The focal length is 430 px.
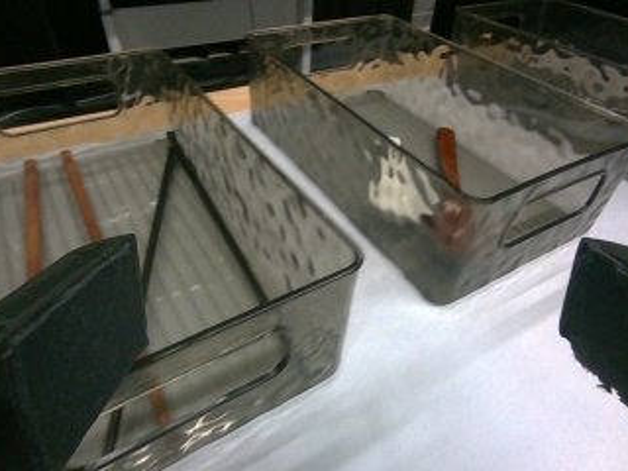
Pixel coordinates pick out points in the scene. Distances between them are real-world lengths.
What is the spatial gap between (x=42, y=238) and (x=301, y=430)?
202mm

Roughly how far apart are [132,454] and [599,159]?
0.26m

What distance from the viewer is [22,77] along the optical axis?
0.922 feet

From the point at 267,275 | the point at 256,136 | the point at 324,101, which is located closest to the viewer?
the point at 267,275

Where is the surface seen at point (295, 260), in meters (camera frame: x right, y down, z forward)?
(-0.010, 0.013, 0.220)

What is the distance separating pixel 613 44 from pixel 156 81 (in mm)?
474

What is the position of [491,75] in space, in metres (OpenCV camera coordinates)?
(0.139, -0.125, 0.334)

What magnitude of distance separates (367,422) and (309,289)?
80mm

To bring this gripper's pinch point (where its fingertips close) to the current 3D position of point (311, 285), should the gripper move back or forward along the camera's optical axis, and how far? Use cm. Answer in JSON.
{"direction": "forward", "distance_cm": 3.7}

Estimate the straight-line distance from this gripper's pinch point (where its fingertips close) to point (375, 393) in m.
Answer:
0.11

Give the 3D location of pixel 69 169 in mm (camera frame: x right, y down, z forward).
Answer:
(-180, -48, 311)

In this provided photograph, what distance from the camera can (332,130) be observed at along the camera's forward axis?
278 mm

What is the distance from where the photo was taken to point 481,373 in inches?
8.33

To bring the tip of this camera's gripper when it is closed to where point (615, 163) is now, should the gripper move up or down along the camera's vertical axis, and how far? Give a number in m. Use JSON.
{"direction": "up", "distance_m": 0.049}

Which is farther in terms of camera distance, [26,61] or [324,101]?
[26,61]

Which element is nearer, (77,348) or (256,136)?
(77,348)

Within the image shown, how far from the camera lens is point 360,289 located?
0.25 m

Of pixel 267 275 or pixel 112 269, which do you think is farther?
pixel 267 275

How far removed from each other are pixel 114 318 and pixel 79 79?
28.7cm

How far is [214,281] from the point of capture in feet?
0.81

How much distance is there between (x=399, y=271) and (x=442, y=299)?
1.29 inches

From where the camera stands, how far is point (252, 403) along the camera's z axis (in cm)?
17.5

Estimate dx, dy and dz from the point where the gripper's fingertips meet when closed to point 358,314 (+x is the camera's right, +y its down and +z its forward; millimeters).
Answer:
(15, 36, 122)

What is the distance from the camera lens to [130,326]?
0.270 feet

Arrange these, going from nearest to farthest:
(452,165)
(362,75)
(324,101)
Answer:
1. (324,101)
2. (452,165)
3. (362,75)

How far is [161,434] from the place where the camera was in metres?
0.15

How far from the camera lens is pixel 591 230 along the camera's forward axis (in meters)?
0.30
